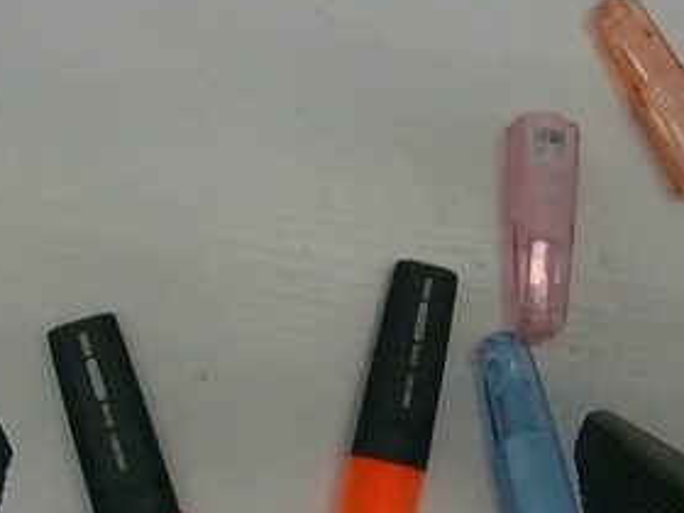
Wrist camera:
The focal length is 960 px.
How far does the camera sit from point (91, 409)?
[1] 311 mm [2] 68 mm [3] 145 mm
1
Report the depth value at point (64, 238).
[1] 201 mm [2] 121 mm [3] 333 mm
3
How far off is point (101, 418) from whoever took this picture?
[1] 666 mm [2] 310 mm
2
Can you tell how far point (265, 487) is from the camera?
[1] 202 mm [2] 124 mm [3] 329 mm
3
Calculate the distance from point (443, 238) to point (101, 418).
[1] 789 mm [2] 444 mm [3] 141 mm [4] 250 mm
3
How far from the camera would you say point (145, 108) is?
[1] 98 mm [2] 184 mm [3] 348 mm
3
Estimate the true distance between point (91, 409) and point (145, 108).
[1] 110 mm [2] 346 mm [3] 196 mm
1
Could you estimate how far point (567, 47) is from the camera?
[1] 384 mm [2] 903 mm [3] 589 mm
1
